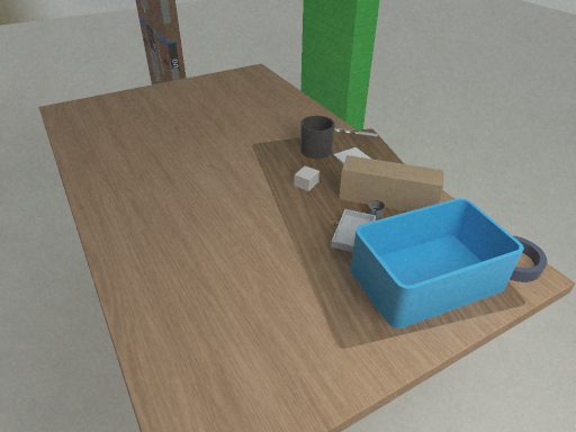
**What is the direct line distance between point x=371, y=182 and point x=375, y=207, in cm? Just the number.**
6

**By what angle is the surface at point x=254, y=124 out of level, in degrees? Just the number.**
0

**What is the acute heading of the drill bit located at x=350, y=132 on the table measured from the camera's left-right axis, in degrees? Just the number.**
18

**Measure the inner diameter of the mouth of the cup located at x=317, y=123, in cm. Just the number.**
7

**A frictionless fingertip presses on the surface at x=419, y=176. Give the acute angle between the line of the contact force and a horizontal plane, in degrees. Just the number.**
89

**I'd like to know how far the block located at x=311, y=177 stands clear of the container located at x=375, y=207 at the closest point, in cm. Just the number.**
14

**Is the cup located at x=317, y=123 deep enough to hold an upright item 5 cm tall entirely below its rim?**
yes

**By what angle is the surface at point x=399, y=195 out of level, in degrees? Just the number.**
90

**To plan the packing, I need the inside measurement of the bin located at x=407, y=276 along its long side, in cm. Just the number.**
23

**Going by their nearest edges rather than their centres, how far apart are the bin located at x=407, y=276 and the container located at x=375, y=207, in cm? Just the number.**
10

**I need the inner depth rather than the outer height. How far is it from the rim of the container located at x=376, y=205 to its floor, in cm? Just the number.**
2

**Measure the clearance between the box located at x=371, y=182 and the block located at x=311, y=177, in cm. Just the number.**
6

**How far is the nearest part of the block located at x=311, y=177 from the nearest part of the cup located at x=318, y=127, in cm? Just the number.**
8

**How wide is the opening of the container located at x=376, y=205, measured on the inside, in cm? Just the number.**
3

